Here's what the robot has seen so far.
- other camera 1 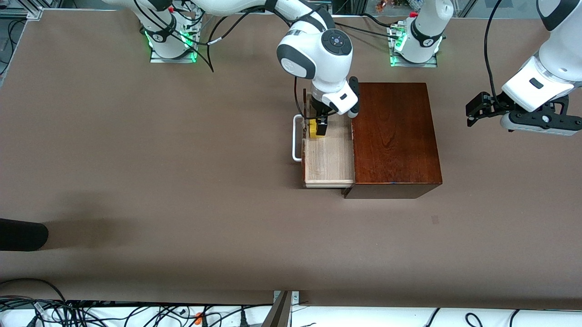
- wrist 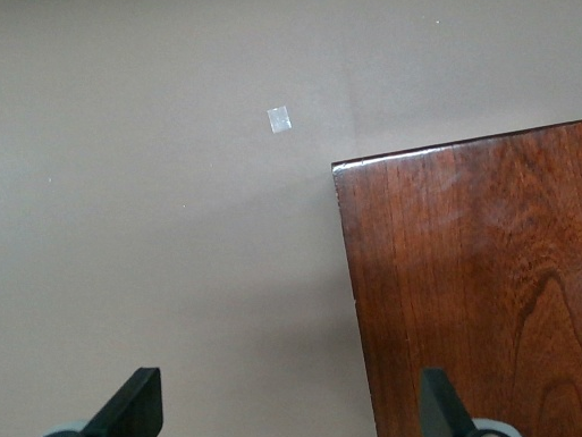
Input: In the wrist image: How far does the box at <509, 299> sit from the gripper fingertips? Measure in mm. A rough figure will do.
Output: Around 245 millimeters, I'd say.
